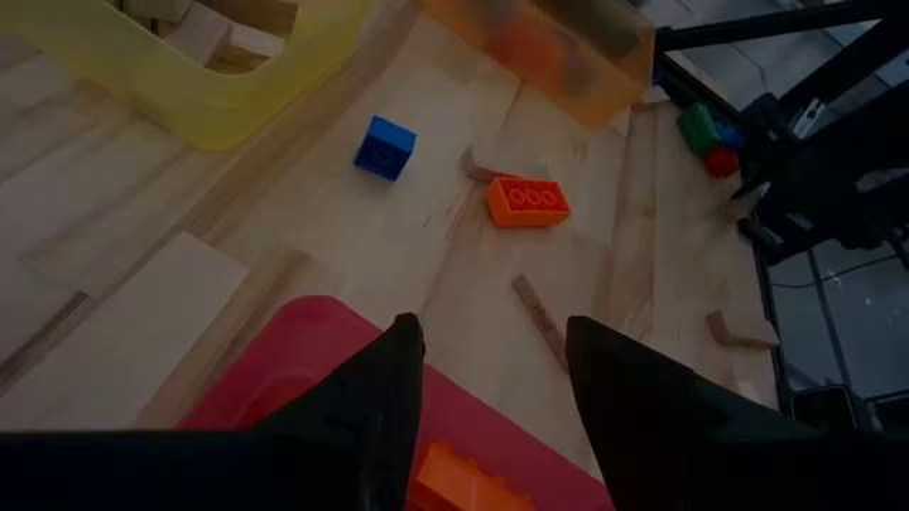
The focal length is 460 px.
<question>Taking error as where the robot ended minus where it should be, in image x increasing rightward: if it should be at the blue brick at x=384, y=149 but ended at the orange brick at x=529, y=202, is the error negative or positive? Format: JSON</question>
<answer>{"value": "positive"}</answer>
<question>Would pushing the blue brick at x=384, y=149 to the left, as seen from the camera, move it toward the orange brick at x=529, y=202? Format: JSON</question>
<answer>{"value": "no"}</answer>
